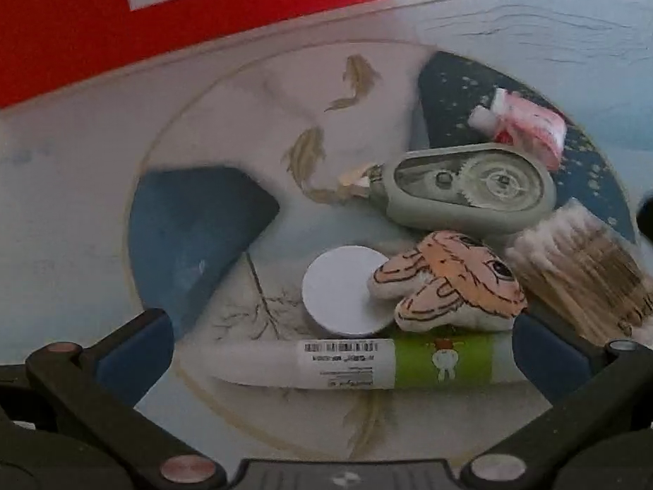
Depth to the tan plush toy seen at column 449, row 282, please.
about 0.179 meters
What is the true length of the tan plush toy seen at column 449, row 282, not its size in pixels?
about 0.054 meters
Distance of the white lid seen at column 335, row 282 relative to the tan plush toy seen at column 449, row 282?
about 0.043 meters
